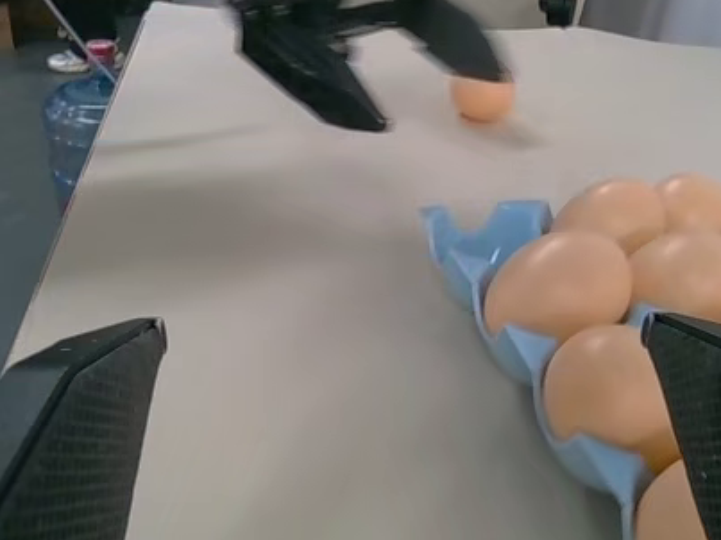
distance camera to the single loose egg near <483, 99> (centimetres):
46
d(point <637, 471>, the single loose egg near <483, 99>) (centimetres):
32
point <587, 376> depth (centimetres):
19
more distant: point <550, 374> or point <684, 326>:
point <550, 374>
